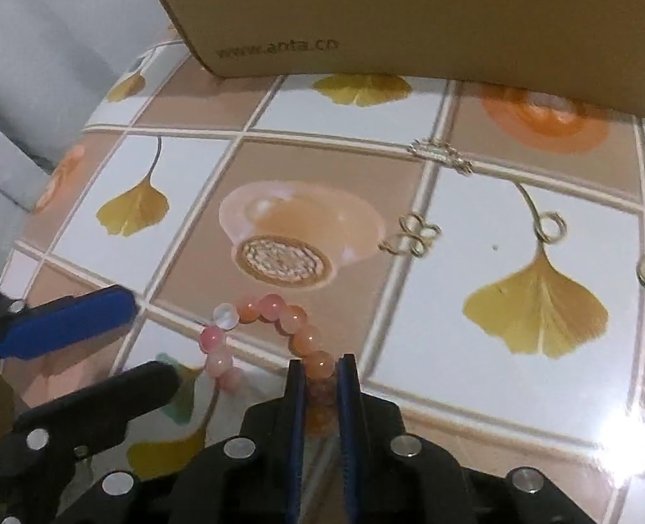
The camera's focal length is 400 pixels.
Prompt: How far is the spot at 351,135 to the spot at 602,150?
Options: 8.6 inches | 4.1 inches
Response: 4.1 inches

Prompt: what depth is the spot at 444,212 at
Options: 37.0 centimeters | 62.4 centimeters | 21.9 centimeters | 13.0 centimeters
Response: 13.0 centimeters

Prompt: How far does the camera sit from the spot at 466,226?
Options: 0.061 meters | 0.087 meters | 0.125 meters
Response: 0.125 meters

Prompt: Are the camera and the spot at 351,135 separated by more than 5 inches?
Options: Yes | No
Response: Yes

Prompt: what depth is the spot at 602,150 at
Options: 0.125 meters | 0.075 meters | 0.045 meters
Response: 0.125 meters

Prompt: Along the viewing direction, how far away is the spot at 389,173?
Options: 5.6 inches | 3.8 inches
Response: 5.6 inches

